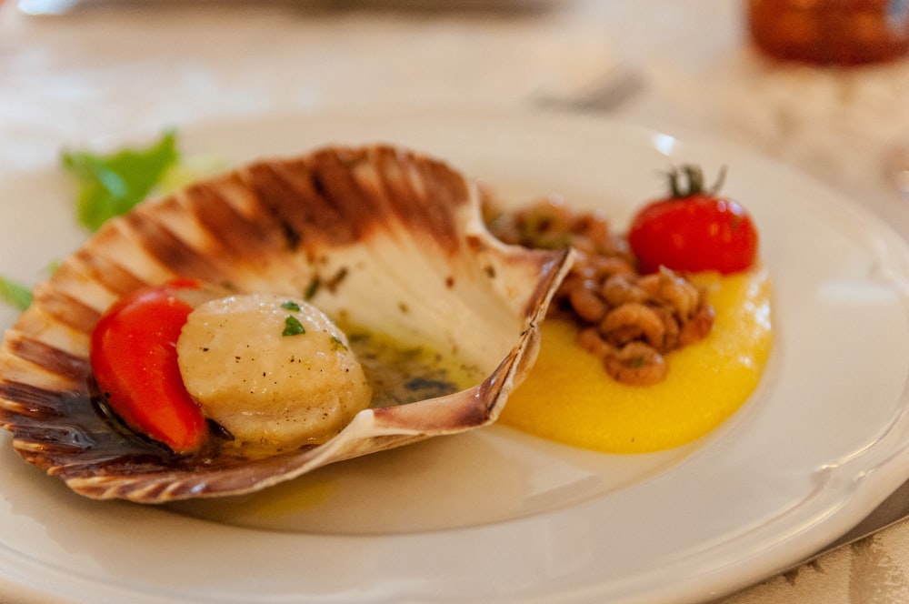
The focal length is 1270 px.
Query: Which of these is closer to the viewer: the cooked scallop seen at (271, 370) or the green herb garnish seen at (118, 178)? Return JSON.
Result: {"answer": "cooked scallop"}
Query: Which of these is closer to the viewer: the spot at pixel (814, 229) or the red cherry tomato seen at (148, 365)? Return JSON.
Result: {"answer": "red cherry tomato seen at (148, 365)"}
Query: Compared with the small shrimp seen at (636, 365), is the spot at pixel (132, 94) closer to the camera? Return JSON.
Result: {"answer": false}
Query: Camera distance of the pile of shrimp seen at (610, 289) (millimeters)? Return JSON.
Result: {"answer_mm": 283}
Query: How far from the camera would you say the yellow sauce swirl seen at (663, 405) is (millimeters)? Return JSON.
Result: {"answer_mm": 260}
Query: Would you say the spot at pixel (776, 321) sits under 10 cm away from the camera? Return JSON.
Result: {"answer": false}
